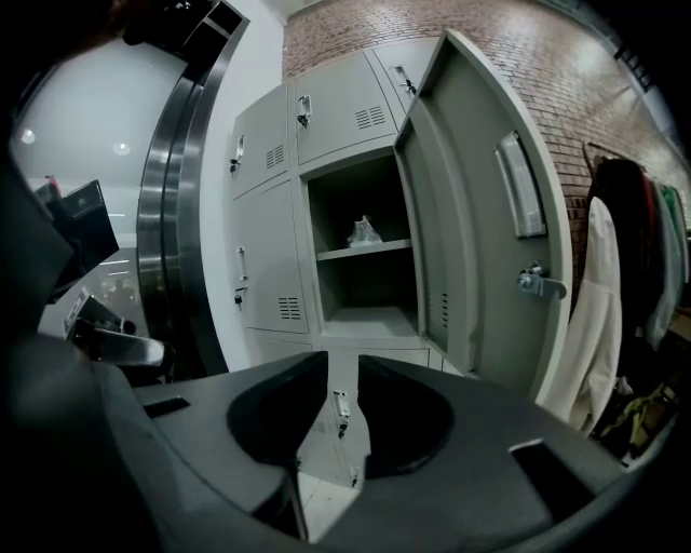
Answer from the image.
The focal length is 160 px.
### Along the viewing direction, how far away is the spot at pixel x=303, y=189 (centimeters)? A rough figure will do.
40 cm

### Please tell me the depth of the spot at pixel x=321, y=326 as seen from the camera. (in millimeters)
422 mm

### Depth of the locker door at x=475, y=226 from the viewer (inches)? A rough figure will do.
6 in

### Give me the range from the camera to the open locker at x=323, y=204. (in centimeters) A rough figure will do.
53 cm

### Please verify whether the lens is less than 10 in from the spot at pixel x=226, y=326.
No

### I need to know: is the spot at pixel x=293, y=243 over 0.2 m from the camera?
Yes

